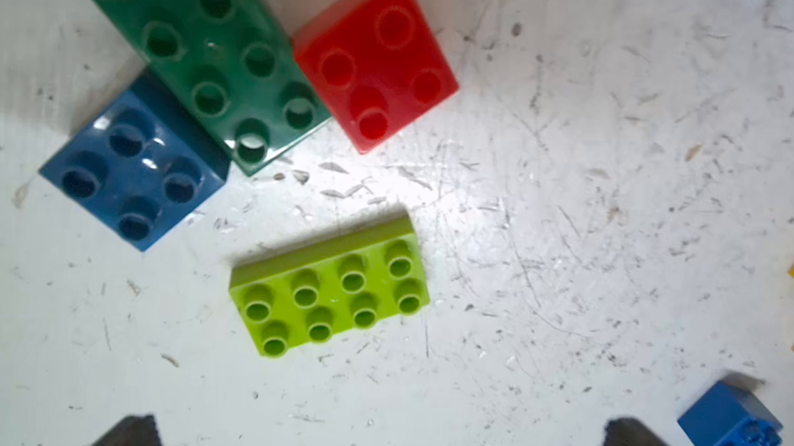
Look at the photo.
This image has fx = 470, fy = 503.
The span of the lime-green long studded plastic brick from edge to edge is 1.3 inches.
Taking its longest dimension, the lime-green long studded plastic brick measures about 2.4 inches.
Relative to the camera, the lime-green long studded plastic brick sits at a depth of 6.2 inches.
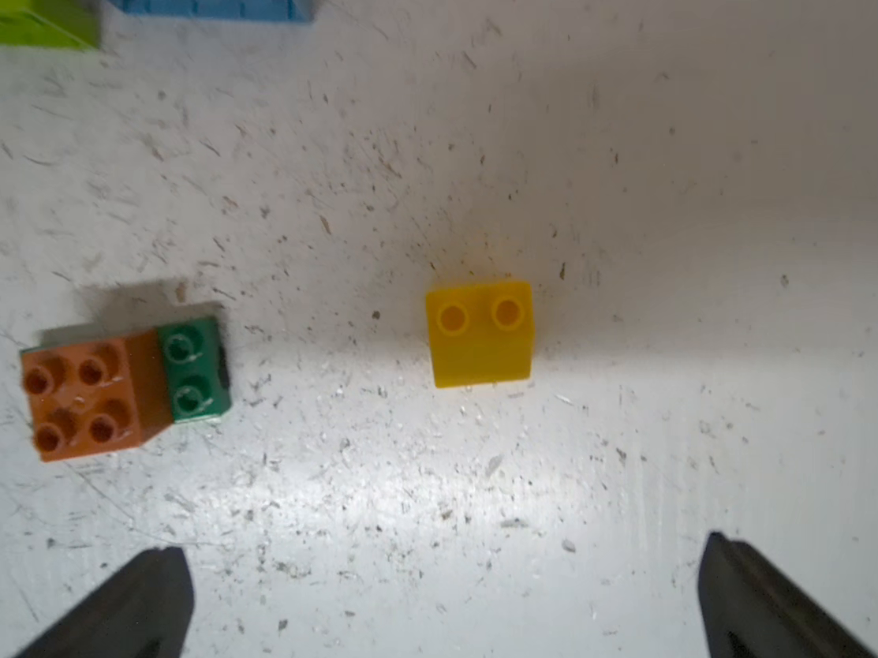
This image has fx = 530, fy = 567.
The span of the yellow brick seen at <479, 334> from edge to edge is 1.3 inches.
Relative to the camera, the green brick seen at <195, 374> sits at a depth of 6.9 inches.
